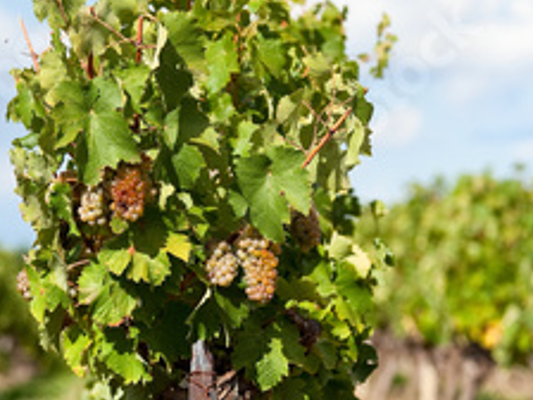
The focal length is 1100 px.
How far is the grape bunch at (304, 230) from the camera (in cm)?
454.3
